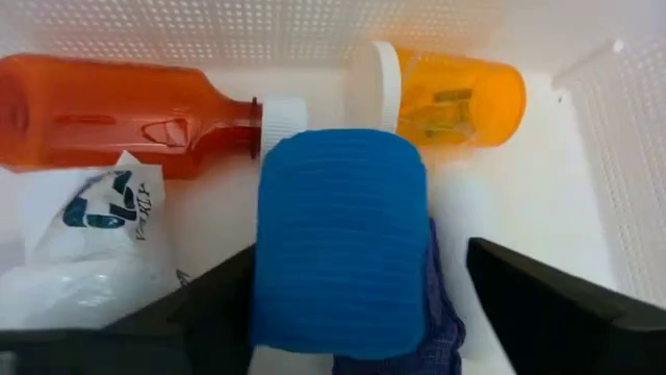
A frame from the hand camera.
### If a laser pointer's dot moved from the blue roll at column 338, row 240 to the orange pill bottle at column 447, row 99 on a screen displaying this picture, would it travel left or right?
Right

### If you stuck a marker halfway between the orange pill bottle at column 447, row 99 and the blue roll at column 338, row 240, which side of the marker would the blue roll at column 338, row 240 be on, left or right?
Left

